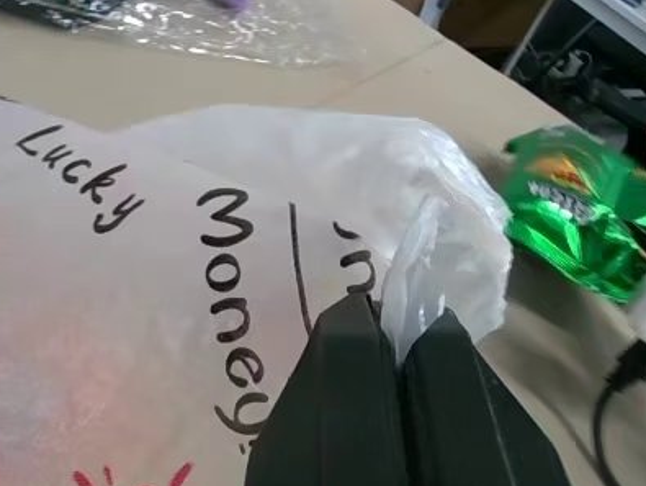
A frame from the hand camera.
What is the direct line distance between the spot at pixel <409, 164> and the spot at pixel <380, 69>? Report lengths in m. Number only.
0.425
What is the direct line distance between the spot at pixel <203, 326> and the spot at pixel <97, 373>? Report lengths in m. Number only.
0.024
What is the direct line distance between the spot at pixel <311, 85> and the spot at pixel <102, 319>? Report lengths in m. Number only.
0.362
the spot at pixel <409, 164> further from lens than the spot at pixel <380, 69>
Nope
